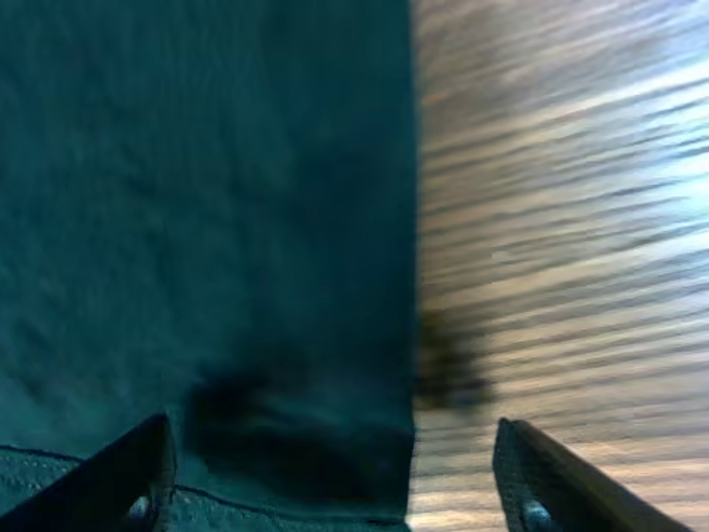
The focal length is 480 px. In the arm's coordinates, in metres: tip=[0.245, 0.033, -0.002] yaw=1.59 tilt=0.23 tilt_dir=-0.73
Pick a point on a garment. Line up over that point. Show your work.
Garment: at (148, 152)
Spot straight below the gripper: (354, 386)
Offset right in the image ≈ -0.038 m
Offset up in the image ≈ 0.051 m
Image right, in the arm's axes = (cos(yaw), sin(yaw)) = (cos(1.59), sin(1.59)) = (-0.019, 1.000)
Image up, in the arm's axes = (-sin(yaw), cos(yaw)) = (-1.000, -0.019)
Move = offset right * image right + offset up * image up = -0.038 * (-0.019, 1.000) + 0.051 * (-1.000, -0.019) = (-0.050, -0.039) m
Goal = tip + move = (0.245, 0.033) + (-0.050, -0.039) = (0.195, -0.006) m
Length of the move = sqrt((-0.050)^2 + (-0.039)^2) = 0.063 m
Already lined up (within 0.02 m)? 0.063 >= 0.02, so no
